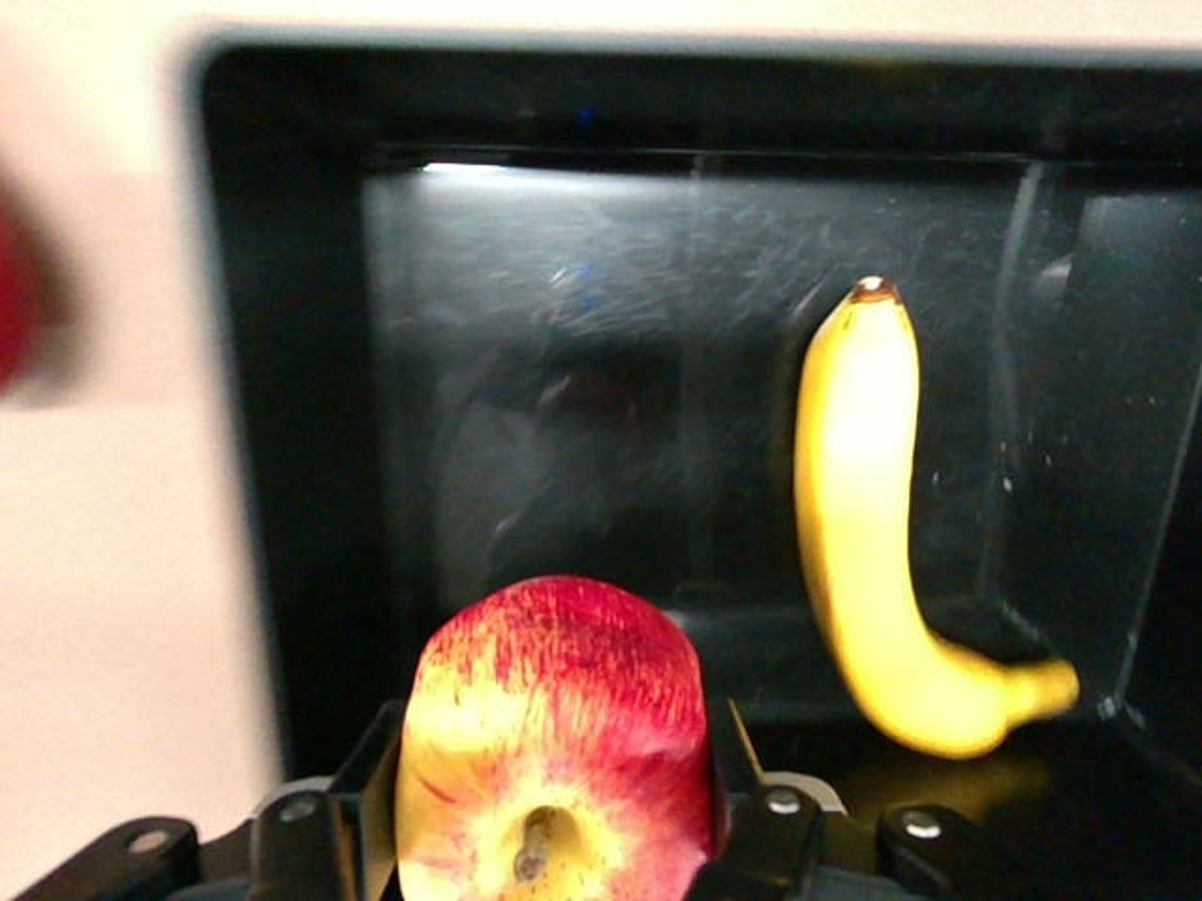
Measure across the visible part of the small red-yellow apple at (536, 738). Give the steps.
True span ≈ 5.7 cm
Endpoints: (402, 738), (708, 738)
Apparent span = 708 - 402 = 306 px
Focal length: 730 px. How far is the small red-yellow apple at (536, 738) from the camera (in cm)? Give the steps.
Distance = focal length · true span / apparent span = 730 · 5.7 / 306 = 13.6 cm
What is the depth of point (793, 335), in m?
0.261
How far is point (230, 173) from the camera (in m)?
0.160
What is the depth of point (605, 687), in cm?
13.4
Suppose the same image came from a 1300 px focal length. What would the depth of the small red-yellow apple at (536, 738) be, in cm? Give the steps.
Distance = focal length · true span / apparent span = 1300 · 5.7 / 306 = 24.2 cm
